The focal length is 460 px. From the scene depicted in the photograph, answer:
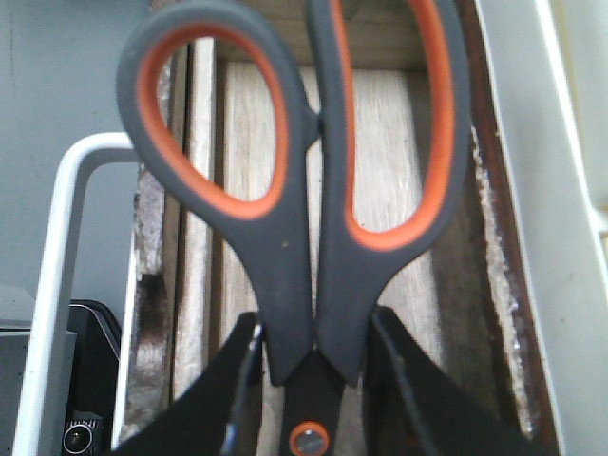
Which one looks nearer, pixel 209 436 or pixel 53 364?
pixel 209 436

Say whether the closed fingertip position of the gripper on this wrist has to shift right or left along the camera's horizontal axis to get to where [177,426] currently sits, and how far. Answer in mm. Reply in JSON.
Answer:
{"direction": "left", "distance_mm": 20}

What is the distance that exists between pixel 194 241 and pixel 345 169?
0.094 metres

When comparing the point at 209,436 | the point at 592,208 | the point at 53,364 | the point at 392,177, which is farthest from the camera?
the point at 392,177

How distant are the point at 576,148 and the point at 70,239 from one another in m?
0.162

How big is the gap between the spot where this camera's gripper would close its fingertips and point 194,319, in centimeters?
5.8

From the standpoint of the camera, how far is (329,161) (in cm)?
9.2

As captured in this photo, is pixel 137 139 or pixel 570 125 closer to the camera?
pixel 137 139

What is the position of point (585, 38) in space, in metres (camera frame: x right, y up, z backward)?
(0.067, 0.044, -0.114)

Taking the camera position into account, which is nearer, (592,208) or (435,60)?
(435,60)

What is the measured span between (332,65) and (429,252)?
0.149 m

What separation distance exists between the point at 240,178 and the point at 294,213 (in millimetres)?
137

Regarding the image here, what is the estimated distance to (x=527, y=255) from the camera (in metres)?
0.130

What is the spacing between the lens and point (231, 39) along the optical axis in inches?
3.38

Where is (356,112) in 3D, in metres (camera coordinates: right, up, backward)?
(0.026, 0.056, -0.245)

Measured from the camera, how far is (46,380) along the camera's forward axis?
5.85 inches

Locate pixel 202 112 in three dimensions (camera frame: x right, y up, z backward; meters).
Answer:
(-0.043, 0.044, -0.192)

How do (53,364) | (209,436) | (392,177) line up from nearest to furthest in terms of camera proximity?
1. (209,436)
2. (53,364)
3. (392,177)

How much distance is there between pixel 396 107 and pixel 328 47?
0.559ft

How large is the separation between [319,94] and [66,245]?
0.119 m

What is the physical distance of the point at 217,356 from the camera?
0.296 feet

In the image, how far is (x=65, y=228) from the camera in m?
0.166

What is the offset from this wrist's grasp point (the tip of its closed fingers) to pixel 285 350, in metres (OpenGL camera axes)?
(-0.005, 0.003, 0.017)

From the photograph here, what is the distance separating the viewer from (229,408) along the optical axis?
7.4cm

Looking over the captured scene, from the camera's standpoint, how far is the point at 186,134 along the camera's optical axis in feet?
0.614

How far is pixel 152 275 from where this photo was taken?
14.0 cm

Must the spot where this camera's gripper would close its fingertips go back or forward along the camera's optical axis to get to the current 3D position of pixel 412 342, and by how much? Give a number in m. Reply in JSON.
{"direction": "back", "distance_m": 0.029}
